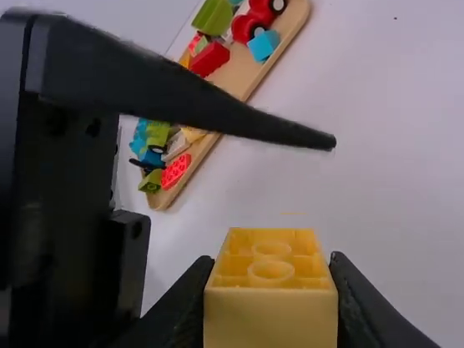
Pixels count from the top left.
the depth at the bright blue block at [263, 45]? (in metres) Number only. 0.426
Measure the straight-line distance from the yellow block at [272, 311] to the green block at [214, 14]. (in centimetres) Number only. 51.4
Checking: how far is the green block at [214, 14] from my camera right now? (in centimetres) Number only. 51.4
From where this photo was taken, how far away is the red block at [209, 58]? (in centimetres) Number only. 51.8
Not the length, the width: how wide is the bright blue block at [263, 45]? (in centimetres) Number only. 4.3
